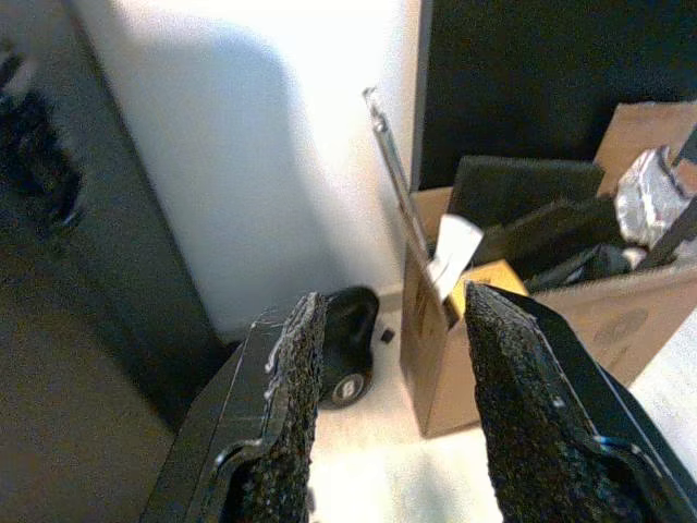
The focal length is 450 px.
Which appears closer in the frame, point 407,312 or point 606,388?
point 606,388

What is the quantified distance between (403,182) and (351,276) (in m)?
0.354

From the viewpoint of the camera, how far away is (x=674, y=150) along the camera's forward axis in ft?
2.188

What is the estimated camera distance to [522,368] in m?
0.074

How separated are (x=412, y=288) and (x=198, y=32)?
46.9cm

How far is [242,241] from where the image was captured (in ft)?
2.623

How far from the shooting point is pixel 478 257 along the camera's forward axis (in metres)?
0.613

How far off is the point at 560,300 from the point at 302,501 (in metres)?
0.523

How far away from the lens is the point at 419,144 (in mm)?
605

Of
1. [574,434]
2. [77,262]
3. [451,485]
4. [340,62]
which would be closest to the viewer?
[574,434]

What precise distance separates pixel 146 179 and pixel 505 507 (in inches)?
24.30

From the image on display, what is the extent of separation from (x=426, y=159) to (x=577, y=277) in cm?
27.4

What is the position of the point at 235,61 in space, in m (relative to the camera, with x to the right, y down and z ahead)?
(-0.154, -0.266, 0.591)

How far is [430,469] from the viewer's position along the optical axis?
77.1 centimetres

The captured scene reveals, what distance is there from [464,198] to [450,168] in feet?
0.159

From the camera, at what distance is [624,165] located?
660 mm

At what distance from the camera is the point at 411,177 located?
0.668 meters

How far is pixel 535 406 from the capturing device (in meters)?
0.069

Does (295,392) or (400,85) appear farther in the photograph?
(400,85)

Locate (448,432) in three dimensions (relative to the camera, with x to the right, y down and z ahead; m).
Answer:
(0.180, 0.318, 0.816)

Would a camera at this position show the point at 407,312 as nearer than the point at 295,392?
No

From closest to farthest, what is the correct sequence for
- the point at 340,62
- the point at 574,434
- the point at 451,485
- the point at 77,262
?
the point at 574,434
the point at 77,262
the point at 340,62
the point at 451,485

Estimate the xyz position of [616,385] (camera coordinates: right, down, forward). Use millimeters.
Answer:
(40, 19, 66)
